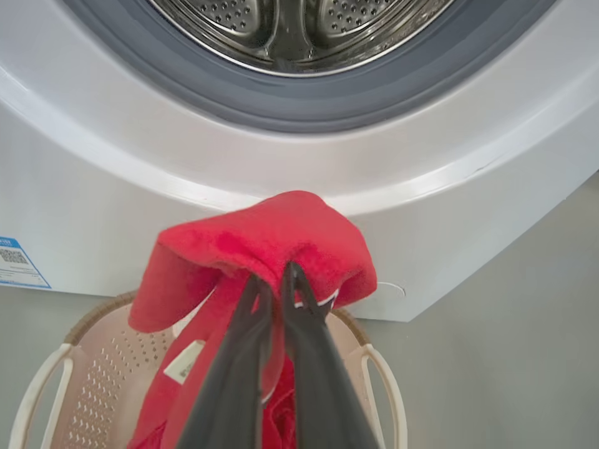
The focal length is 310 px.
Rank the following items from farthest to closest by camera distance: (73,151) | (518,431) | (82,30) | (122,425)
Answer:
(518,431) > (122,425) > (73,151) > (82,30)

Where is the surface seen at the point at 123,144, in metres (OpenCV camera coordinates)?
(-0.133, -0.060, 0.222)

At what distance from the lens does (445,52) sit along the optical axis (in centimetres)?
19.3

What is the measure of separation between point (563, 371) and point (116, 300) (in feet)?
2.18

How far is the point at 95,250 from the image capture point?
0.30 metres

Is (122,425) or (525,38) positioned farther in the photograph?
(122,425)

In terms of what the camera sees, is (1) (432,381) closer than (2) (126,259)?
No

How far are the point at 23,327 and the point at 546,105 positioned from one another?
0.57m

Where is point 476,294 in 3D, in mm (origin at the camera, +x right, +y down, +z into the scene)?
(319, 126, 563)

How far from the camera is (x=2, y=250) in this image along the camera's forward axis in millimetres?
292

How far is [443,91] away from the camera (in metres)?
0.21

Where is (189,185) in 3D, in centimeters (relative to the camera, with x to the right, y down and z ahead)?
(-9.3, -3.3, 25.5)

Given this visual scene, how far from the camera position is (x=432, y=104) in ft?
0.72

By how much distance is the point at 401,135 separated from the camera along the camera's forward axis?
238mm

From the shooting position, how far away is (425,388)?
428mm

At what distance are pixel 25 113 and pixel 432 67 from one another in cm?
26.7

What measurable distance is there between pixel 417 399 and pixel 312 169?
35.4 cm

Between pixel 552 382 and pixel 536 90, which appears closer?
pixel 536 90

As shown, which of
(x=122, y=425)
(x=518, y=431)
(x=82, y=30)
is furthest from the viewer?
(x=518, y=431)

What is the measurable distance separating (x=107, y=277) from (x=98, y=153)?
18.8 centimetres

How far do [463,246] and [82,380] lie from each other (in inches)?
15.32

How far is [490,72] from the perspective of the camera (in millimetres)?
202

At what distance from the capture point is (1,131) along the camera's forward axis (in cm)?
18.7
